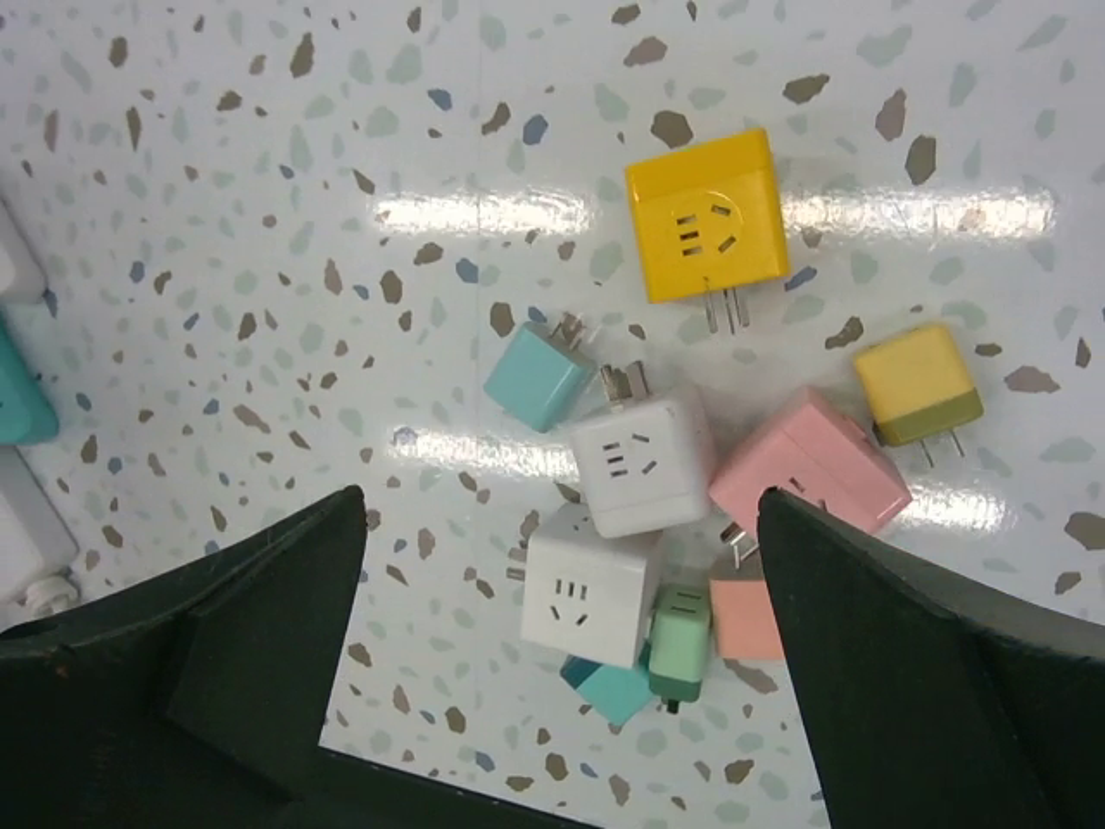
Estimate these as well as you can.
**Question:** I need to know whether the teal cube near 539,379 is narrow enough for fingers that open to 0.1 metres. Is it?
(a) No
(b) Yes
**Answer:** b

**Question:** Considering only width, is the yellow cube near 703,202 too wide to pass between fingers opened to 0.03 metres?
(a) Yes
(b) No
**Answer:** a

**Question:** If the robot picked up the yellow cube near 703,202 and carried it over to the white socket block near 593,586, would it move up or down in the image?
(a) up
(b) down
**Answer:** b

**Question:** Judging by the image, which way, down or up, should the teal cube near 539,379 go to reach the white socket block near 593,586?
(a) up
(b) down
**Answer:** b

